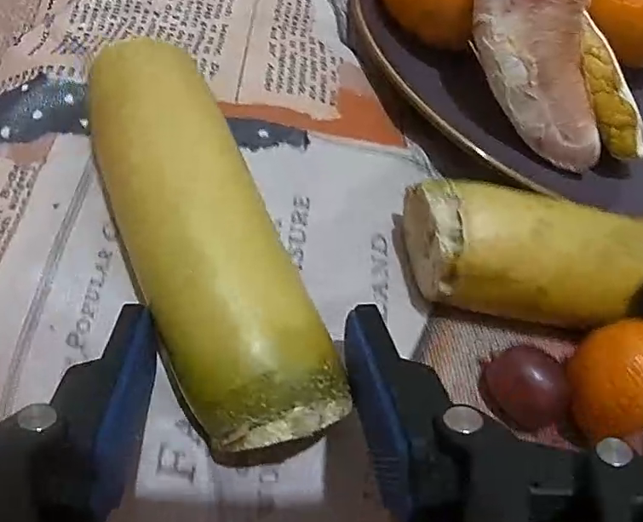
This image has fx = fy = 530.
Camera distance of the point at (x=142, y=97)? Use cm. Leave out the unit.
13
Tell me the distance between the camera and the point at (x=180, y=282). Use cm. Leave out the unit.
11
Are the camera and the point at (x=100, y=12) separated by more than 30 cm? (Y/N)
N
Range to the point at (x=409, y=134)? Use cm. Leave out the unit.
18
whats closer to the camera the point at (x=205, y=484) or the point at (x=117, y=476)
point at (x=117, y=476)
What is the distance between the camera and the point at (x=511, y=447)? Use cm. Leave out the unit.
8
